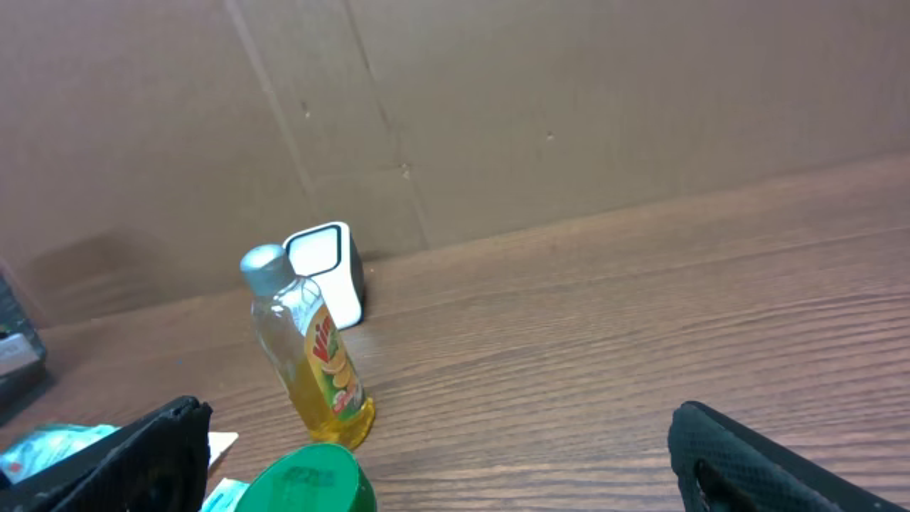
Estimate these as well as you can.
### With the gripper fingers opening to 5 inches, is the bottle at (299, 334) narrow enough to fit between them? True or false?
True.

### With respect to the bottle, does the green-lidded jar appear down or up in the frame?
Down.

